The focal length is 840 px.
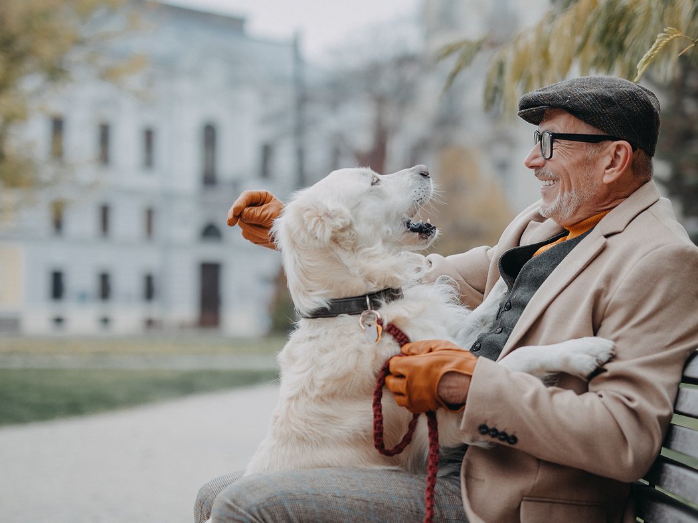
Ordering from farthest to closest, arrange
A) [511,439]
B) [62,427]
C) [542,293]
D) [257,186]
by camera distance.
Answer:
[257,186] → [62,427] → [542,293] → [511,439]

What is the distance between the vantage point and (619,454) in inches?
73.9

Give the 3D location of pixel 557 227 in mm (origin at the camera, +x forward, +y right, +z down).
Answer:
(2723, 683, -112)

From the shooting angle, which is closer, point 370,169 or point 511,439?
point 511,439

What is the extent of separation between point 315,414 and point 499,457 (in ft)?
1.91

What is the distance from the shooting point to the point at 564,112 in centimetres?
239

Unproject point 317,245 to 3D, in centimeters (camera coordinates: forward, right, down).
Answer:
(282, -10, -5)

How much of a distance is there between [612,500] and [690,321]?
0.51 m

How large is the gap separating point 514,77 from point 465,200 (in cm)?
2748

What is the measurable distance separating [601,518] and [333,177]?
155cm

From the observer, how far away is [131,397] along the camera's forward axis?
38.6ft

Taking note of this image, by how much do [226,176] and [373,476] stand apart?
145 ft

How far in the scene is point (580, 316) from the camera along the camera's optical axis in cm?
215

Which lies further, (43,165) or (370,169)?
(43,165)

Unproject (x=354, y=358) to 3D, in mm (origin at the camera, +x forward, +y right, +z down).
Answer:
(2530, 19, 291)

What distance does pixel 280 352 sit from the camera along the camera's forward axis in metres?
2.76

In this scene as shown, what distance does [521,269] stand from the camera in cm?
263

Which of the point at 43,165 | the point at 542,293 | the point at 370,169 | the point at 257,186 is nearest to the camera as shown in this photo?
the point at 542,293

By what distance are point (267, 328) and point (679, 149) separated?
17089 millimetres

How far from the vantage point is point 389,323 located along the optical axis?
2616 millimetres

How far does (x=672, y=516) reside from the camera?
1.98 meters

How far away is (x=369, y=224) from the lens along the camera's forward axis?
3.00 m
